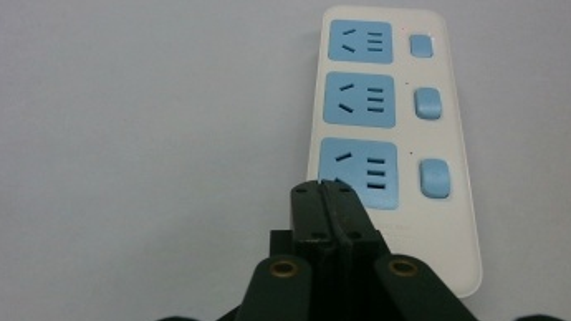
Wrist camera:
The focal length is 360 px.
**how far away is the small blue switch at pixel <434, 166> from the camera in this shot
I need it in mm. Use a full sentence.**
The estimated depth of the small blue switch at pixel <434, 166> from the camera is 162 millimeters.

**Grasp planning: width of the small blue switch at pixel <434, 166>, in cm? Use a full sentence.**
The small blue switch at pixel <434, 166> measures 1.3 centimeters across.

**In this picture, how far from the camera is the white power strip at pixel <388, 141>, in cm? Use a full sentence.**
The depth of the white power strip at pixel <388, 141> is 16.8 centimeters.

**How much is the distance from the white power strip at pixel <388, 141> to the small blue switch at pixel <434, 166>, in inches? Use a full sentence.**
A string stretched from the white power strip at pixel <388, 141> to the small blue switch at pixel <434, 166> would measure 0.9 inches.

